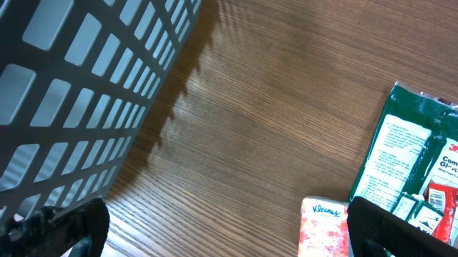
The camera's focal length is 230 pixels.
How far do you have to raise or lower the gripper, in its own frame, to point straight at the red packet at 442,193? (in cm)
You'd move 11.2 centimeters down.

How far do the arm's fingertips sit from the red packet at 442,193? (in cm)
I estimate 30.5 centimeters.

